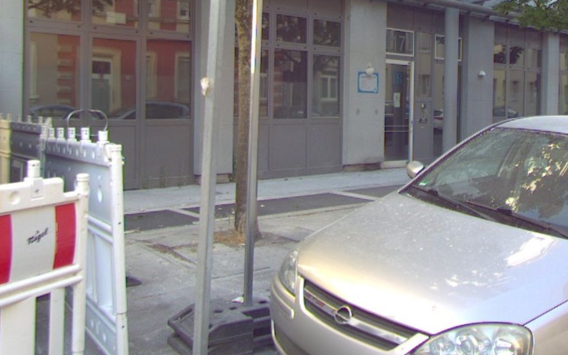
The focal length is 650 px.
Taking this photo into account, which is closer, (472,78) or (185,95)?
(185,95)

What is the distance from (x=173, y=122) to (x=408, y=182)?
7.24 meters

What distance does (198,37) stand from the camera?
1064 centimetres

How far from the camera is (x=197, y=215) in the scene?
7.87m

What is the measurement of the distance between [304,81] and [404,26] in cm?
314

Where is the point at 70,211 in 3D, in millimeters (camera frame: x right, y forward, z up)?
(-2595, 8229, -387)

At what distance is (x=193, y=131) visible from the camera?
10.8 metres

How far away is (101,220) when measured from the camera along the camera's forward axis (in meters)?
7.15

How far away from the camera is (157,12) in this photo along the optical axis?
15511mm

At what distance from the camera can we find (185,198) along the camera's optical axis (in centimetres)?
938

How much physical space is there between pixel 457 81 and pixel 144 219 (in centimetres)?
1107

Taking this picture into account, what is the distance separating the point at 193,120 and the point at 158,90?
2.62ft

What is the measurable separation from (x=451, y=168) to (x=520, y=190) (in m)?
0.94

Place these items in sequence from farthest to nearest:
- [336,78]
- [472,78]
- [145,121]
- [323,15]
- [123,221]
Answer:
[472,78] > [336,78] > [323,15] > [145,121] > [123,221]

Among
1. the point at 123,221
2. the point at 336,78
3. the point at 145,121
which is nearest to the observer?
the point at 123,221

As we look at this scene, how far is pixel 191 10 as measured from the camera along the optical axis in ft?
34.6

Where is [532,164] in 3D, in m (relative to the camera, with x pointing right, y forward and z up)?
(1.39, 3.56, 0.07)

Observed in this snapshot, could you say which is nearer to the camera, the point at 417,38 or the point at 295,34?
the point at 295,34

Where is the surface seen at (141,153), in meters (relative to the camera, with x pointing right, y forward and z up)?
(-2.20, 10.30, 0.37)

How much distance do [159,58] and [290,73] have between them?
19.6 feet

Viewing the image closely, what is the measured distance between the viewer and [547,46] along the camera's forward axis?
17.6 m

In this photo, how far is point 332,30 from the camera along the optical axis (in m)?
13.2

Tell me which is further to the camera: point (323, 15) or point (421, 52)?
point (421, 52)
